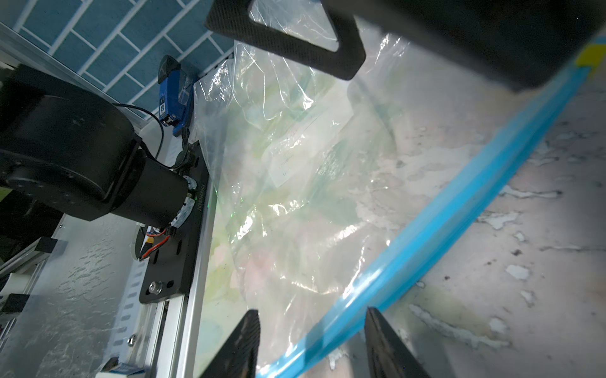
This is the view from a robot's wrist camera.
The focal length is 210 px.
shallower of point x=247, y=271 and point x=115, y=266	Point x=247, y=271.
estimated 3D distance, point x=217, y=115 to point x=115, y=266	249 mm.
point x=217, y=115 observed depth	334 mm.
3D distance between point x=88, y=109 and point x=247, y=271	175 mm.
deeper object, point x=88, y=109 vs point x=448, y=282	Point x=88, y=109.
